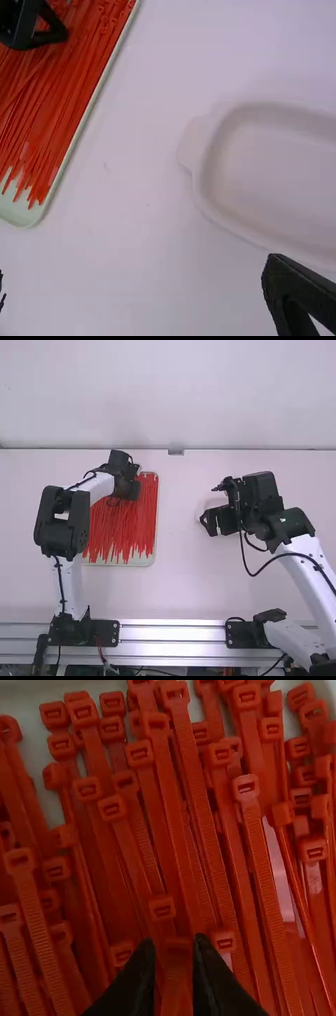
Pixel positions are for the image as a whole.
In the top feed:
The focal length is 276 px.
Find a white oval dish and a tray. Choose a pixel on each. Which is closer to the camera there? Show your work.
White oval dish: at (283, 182), depth ≈ 29.5 cm
Tray: at (11, 210), depth ≈ 37.6 cm
Depths: 29.5 < 37.6
Closer: white oval dish
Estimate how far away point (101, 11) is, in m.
0.383
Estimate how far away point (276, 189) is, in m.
0.296
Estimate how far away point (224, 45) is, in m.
0.342
